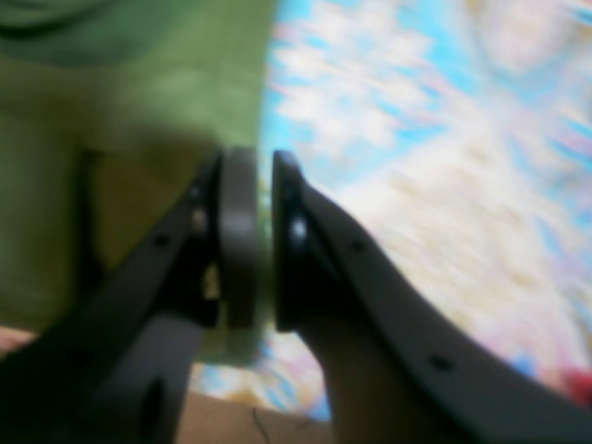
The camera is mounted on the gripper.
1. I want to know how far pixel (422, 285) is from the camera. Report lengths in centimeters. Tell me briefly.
Along the camera's viewing axis, pixel (422, 285) is 20.0 cm out.
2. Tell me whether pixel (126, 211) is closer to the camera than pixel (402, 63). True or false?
True
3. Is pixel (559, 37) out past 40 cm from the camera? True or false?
False
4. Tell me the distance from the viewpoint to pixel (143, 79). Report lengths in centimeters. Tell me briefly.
From where the picture was taken, pixel (143, 79) is about 14.6 cm away.
